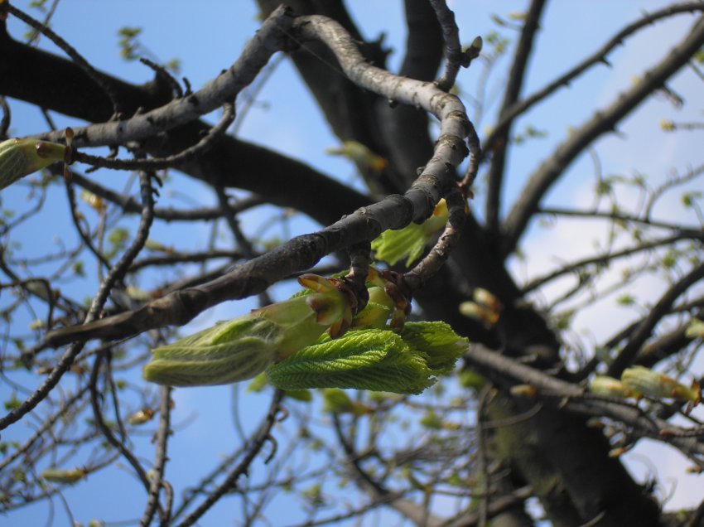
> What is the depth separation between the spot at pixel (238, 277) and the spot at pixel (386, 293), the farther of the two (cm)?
~8.0 cm
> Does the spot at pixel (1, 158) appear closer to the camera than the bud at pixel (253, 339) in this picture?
no
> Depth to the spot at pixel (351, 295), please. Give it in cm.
~30.7 cm
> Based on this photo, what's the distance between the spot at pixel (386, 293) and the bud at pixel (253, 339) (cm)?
~6.1 cm
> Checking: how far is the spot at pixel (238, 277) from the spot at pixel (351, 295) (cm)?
~5.6 cm
